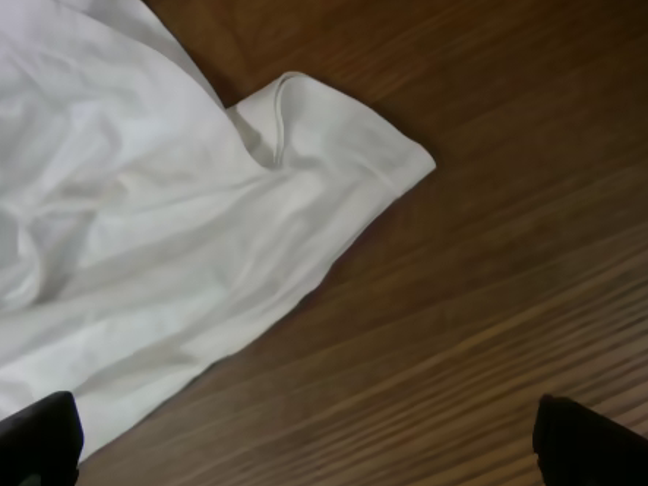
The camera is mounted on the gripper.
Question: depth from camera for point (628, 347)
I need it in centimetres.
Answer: Roughly 21.3 centimetres

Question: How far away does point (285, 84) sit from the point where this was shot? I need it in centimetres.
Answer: Roughly 23.8 centimetres

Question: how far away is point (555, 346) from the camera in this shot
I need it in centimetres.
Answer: Roughly 21.8 centimetres

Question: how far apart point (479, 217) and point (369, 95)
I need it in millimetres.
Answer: Roughly 79 millimetres

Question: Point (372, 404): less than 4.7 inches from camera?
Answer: No

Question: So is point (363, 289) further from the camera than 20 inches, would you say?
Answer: No

